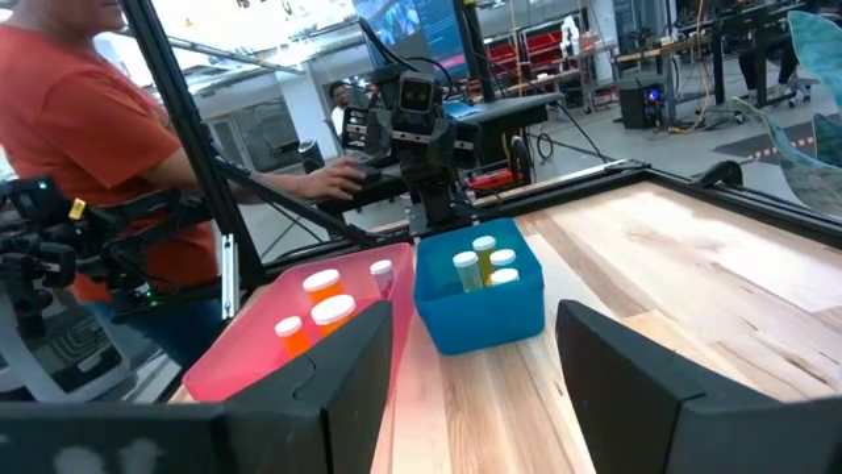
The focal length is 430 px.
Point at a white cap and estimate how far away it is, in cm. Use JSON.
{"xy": [337, 307], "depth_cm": 44.4}
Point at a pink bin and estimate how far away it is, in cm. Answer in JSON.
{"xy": [246, 354], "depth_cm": 44.9}
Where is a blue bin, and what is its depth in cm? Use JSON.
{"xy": [483, 317], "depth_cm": 40.4}
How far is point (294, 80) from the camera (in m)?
4.530
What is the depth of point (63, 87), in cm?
65.2
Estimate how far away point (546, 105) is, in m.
1.276
